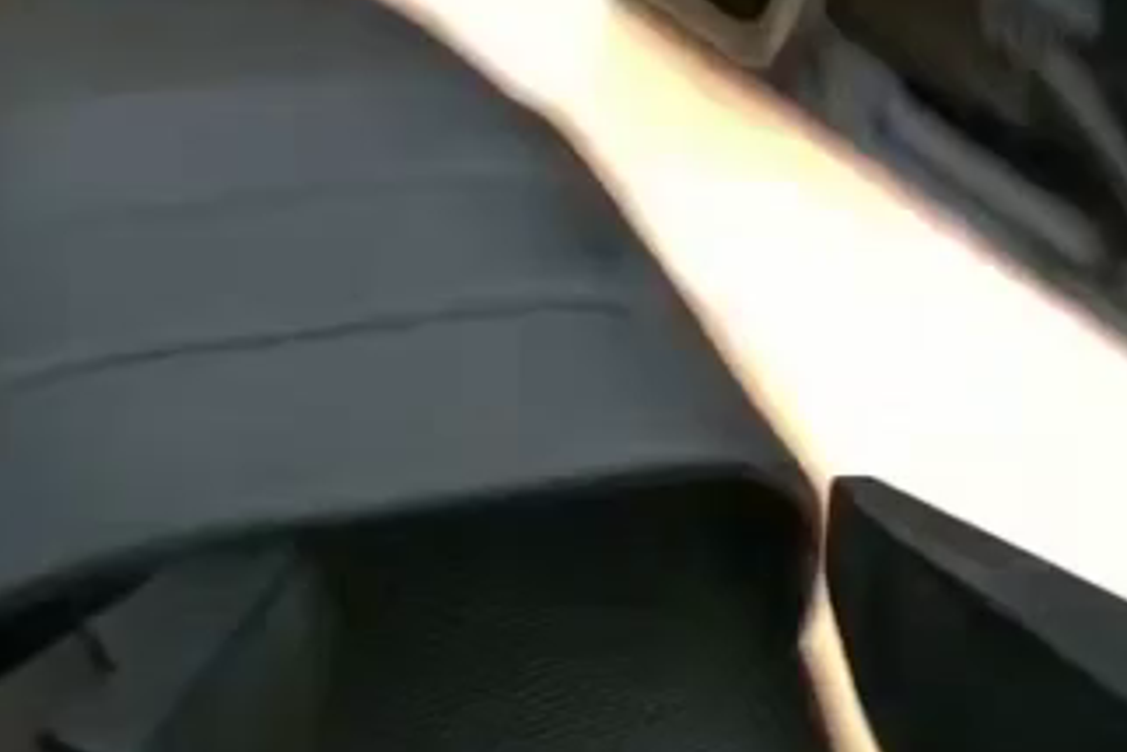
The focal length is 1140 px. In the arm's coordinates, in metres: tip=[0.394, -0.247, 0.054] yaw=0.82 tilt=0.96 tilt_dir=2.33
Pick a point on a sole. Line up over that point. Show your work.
Sole: at (498, 729)
Where the gripper would land: (576, 517)
Error right in the image: about -0.005 m
Error up in the image: about -0.013 m
Image right, in the arm's axes = (cos(yaw), sin(yaw)) = (cos(0.82), sin(0.82)) = (0.682, 0.731)
Image up, in the arm's axes = (-sin(yaw), cos(yaw)) = (-0.731, 0.682)
Move = error right * image right + error up * image up = -0.005 * (0.682, 0.731) + (-0.013) * (-0.731, 0.682) = (0.006, -0.013) m
New position = tip + move = (0.394, -0.247) + (0.006, -0.013) = (0.400, -0.260) m
Distance to move = sqrt(0.006^2 + (-0.013)^2) = 0.014 m
Lined up before moving (within 0.02 m)? 0.014 < 0.02, so yes
